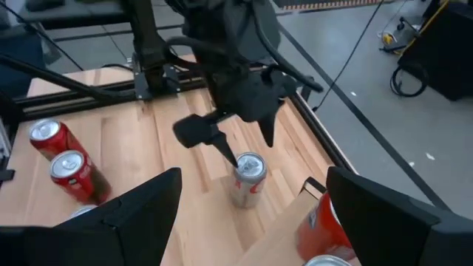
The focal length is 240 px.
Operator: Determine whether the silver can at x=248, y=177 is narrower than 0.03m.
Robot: No
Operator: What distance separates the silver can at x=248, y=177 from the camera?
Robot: 40.8cm
